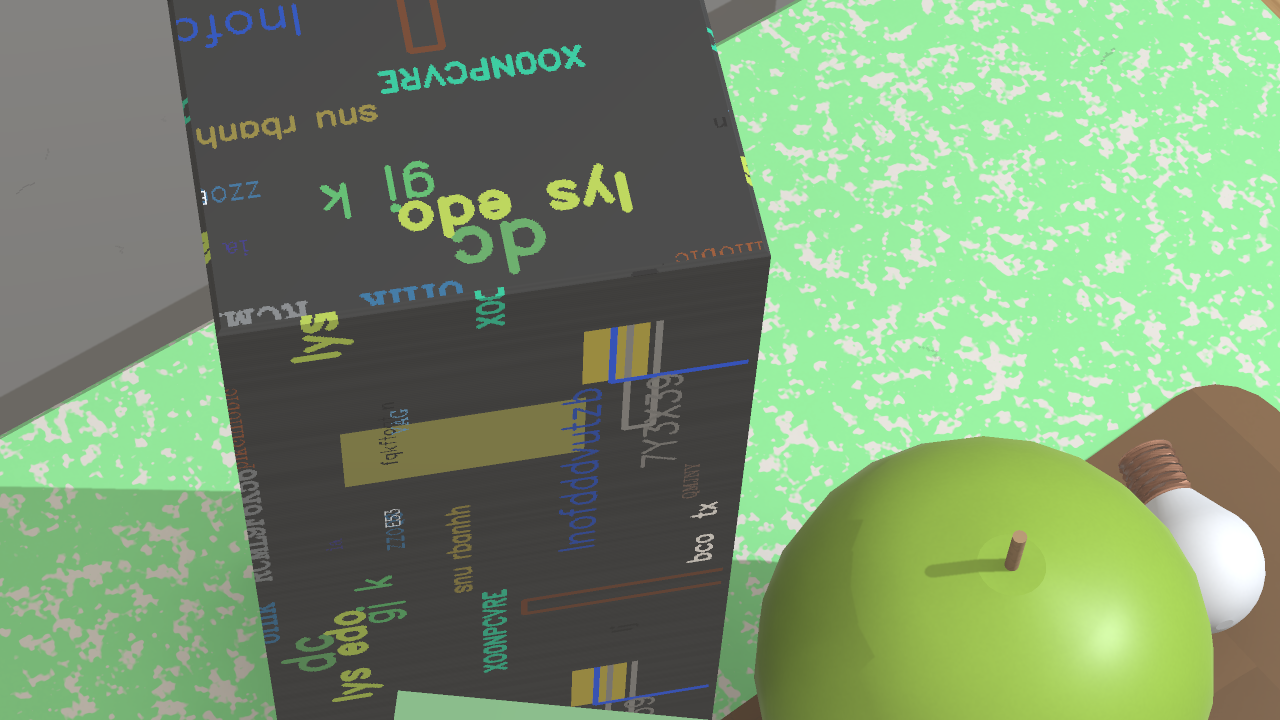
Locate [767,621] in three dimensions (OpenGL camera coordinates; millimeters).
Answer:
(23, -47, -549)

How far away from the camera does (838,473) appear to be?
0.62 m

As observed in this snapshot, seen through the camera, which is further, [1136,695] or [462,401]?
[1136,695]

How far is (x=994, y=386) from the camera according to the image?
63.4 cm

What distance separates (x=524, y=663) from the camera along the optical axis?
0.50 metres

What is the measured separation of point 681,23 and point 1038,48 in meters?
0.27

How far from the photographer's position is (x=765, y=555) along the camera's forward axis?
2.005 feet

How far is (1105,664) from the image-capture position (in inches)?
20.48

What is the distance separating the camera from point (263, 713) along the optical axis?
0.59 m

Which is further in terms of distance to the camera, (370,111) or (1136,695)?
(1136,695)

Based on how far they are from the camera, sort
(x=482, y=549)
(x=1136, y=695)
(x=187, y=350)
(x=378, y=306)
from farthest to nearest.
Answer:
(x=187, y=350) > (x=1136, y=695) > (x=482, y=549) > (x=378, y=306)

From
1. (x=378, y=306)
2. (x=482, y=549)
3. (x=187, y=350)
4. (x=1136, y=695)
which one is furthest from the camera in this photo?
(x=187, y=350)

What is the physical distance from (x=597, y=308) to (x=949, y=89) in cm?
28.0

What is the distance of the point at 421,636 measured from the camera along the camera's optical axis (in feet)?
1.58

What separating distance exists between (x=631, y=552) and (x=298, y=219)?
3.66 inches

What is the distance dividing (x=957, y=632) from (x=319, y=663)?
111mm

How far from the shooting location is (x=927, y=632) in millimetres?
520

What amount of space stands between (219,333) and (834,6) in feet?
1.03

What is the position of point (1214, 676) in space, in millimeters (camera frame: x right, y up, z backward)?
(114, -63, -600)

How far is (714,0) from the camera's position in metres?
0.77

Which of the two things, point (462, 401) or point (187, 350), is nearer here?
point (462, 401)

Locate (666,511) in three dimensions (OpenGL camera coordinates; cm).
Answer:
(0.4, -2.3, -46.3)

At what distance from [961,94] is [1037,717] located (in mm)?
198
